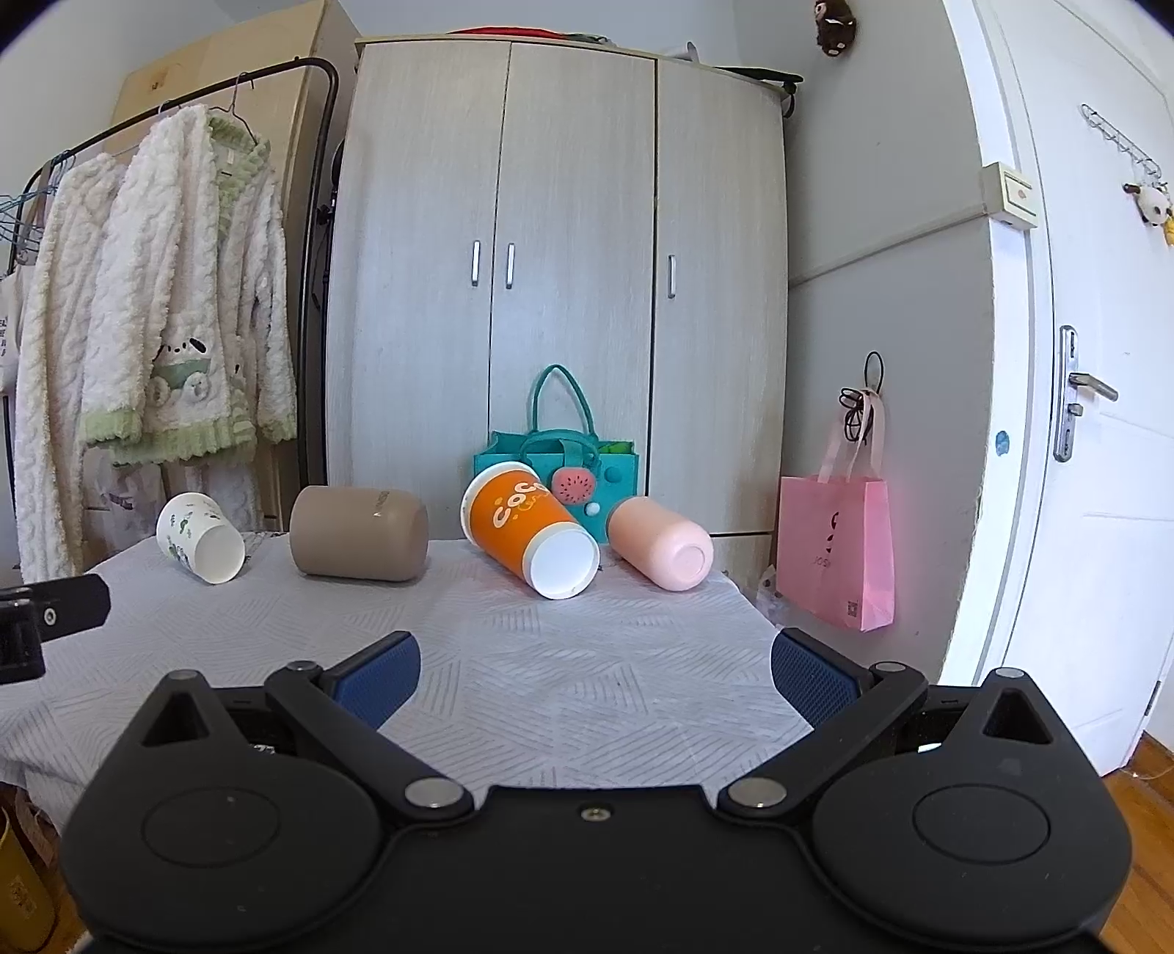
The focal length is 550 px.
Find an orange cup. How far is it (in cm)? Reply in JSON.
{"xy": [511, 514], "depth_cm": 44.1}
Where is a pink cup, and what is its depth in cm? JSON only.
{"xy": [654, 538], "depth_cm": 44.0}
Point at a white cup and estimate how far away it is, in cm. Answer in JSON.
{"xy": [193, 531], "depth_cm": 36.6}
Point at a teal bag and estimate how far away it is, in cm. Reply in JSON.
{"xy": [588, 472], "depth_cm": 96.5}
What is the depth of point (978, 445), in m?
0.66
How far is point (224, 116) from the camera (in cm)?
62.9
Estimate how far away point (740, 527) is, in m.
1.31
